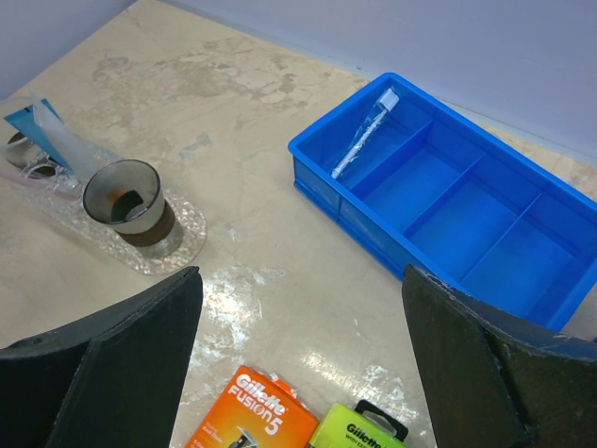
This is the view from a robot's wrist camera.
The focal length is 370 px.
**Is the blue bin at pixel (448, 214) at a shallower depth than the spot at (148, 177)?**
nope

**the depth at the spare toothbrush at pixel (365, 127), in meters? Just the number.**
0.52

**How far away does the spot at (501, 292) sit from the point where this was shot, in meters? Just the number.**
0.44

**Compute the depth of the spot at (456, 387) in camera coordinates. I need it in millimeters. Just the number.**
96

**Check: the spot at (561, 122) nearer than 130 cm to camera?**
yep

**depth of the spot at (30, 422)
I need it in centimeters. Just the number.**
6

